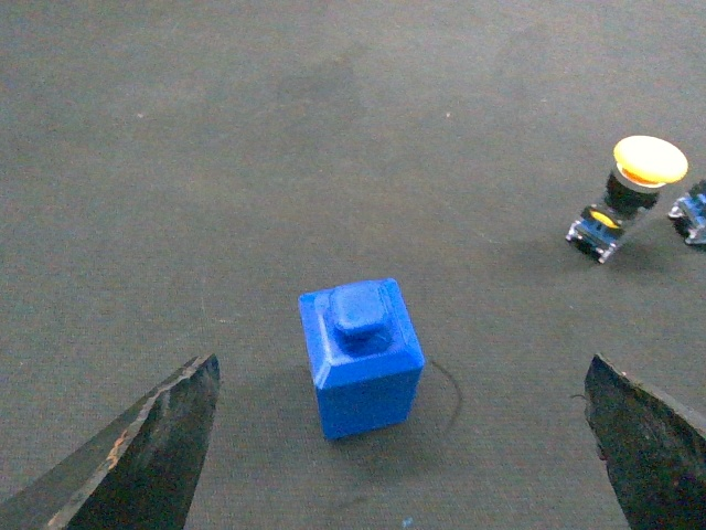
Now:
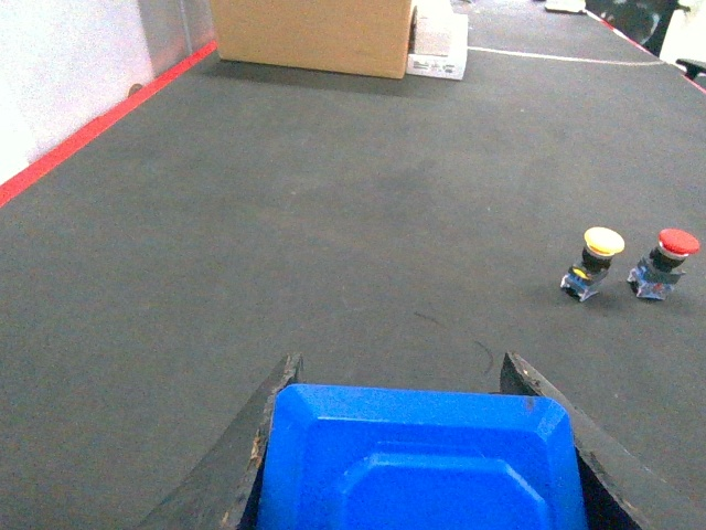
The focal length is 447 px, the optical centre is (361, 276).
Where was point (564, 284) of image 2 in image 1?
[573, 234]
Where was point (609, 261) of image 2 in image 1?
[656, 195]
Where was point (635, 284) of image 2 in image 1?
[685, 223]
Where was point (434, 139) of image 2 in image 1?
[365, 14]
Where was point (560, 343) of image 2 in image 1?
[575, 348]
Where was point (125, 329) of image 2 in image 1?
out of view
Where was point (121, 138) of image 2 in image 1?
out of view
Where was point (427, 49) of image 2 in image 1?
out of view
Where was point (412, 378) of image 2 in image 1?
[315, 458]
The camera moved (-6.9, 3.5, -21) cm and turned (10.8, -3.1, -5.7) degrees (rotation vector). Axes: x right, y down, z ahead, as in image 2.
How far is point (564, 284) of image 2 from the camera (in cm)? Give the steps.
Same point in image 1: (573, 234)
Lens distortion: small
Corrected for the turn = (573, 234) rotated by (-10.8, 3.1, 5.7) degrees = (604, 342)
Disparity in y = 342 − 284 = 58 px
Pixels from centre = 342 − 276 = 66 px
Depth = (focal length × move down − pixels from centre × move ahead) / disparity = (447 × 3.5 − 66 × (-21)) / 58 = (1564.5 − (-1386)) / 58 = 2950.5 / 58 = 50.9 cm
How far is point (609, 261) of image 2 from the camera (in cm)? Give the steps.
Same point in image 1: (656, 195)
Lens distortion: small
Corrected for the turn = (656, 195) rotated by (-10.8, 3.1, 5.7) degrees = (691, 310)
Disparity in x = 691 − 609 = 82 px
Pixels from centre = 691 − 361 = 330 px
Depth = (focal length × move right − pixels from centre × move ahead) / disparity = (447 × (-6.9) − 330 × (-21)) / 82 = (-3084.3 − (-6930)) / 82 = 3845.7 / 82 = 46.9 cm
